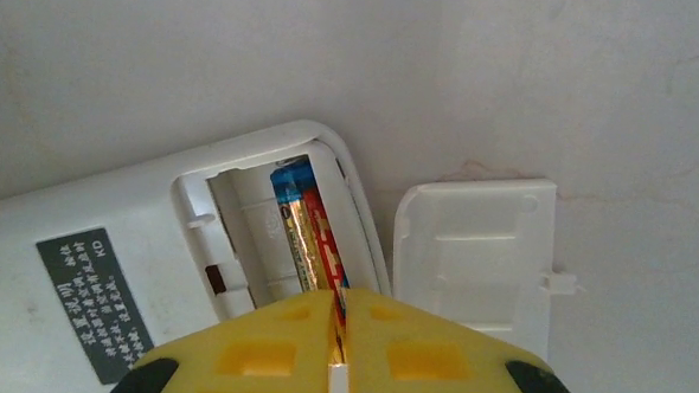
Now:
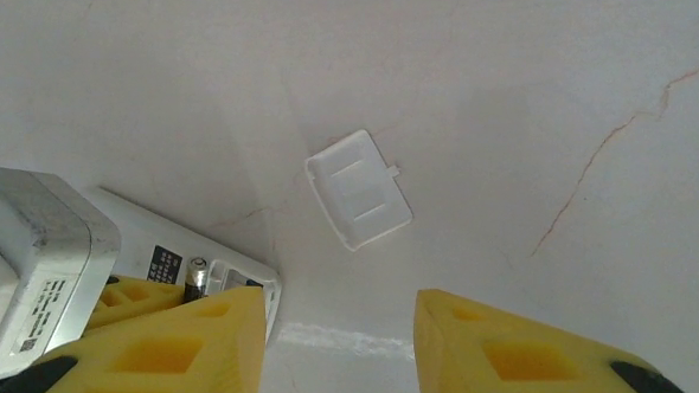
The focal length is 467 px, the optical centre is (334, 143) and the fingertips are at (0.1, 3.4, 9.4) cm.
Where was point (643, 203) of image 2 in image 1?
out of view
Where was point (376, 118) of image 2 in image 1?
[585, 175]
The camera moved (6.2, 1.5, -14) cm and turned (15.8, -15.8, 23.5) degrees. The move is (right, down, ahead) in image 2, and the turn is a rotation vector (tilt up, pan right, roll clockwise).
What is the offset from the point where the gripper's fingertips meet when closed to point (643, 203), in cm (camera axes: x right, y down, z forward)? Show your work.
In image 1: out of view, so can't triangulate
Depth by eye ≈ 18.4 cm
Right of the camera ≈ 12.4 cm
Down from the camera ≈ 2.4 cm
From the fingertips = (right, down, depth) - fingertips = (12.4, 2.4, 18.4) - (0.1, 3.4, 9.4) = (12.3, -1.0, 9.0) cm
Between the fingers? no
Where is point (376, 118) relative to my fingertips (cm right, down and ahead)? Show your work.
In image 1: (585, 175)
Lens distortion: small
Without the rotation = (585, 175) rotated by (-15.8, 15.8, -23.5) degrees = (813, 165)
Parallax in x = 813 - 376 = 437 px
Pixels from centre = 813 - 334 = 479 px
Depth = (focal length · move right - pixels from centre · move ahead) / parallax = (467 · 6.2 - 479 · (-14)) / 437 = (2895.4 - (-6706)) / 437 = 9601.4 / 437 = 22.0 cm
Right of the camera = (x - centre x) · depth / focal length = (376 - 334) · 22.0 / 467 = 2.0 cm
Down from the camera = (y - centre y) · depth / focal length = (118 - 143) · 22.0 / 467 = -1.2 cm
From the fingertips = (right, down, depth) - fingertips = (2.0, -1.2, 22.0) - (0.1, 3.4, 9.4) = (1.9, -4.6, 12.6) cm
Between the fingers? no
